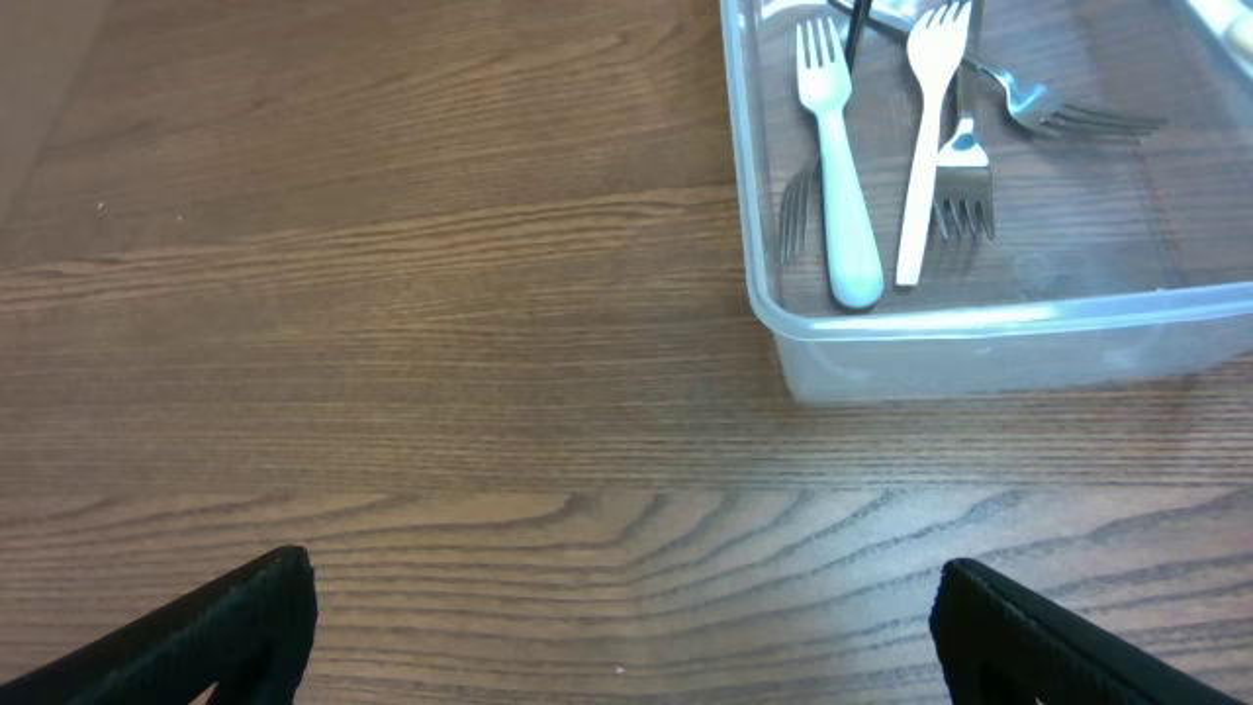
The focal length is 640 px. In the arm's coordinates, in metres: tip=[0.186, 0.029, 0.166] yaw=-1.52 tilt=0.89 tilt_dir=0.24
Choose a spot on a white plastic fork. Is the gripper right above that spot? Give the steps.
White plastic fork: at (825, 81)
Spot straight below the gripper: (723, 610)
Offset right in the image ≈ 0.067 m
Offset up in the image ≈ 0.254 m
Image right, in the arm's axes = (cos(yaw), sin(yaw)) = (cos(-1.52), sin(-1.52)) = (0.051, -0.999)
Image up, in the arm's axes = (-sin(yaw), cos(yaw)) = (0.999, 0.051)
Move = offset right · image right + offset up · image up = 0.067 · (0.051, -0.999) + 0.254 · (0.999, 0.051) = (0.257, -0.054) m
Target = tip + move = (0.186, 0.029) + (0.257, -0.054) = (0.443, -0.025) m
Length of the move = √(0.257² + (-0.054)²) = 0.263 m
Lined up (within 0.02 m)? 0.263 ≥ 0.02, so no
